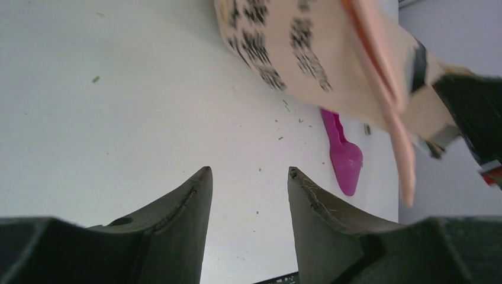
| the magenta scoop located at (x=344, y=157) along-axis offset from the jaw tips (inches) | 7.6 |
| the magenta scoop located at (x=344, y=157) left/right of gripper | right |
